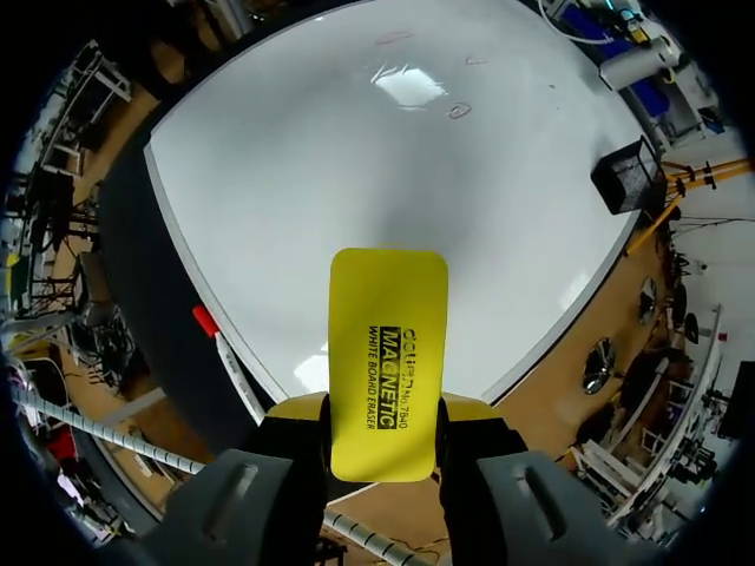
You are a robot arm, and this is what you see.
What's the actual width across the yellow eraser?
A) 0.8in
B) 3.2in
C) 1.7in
C
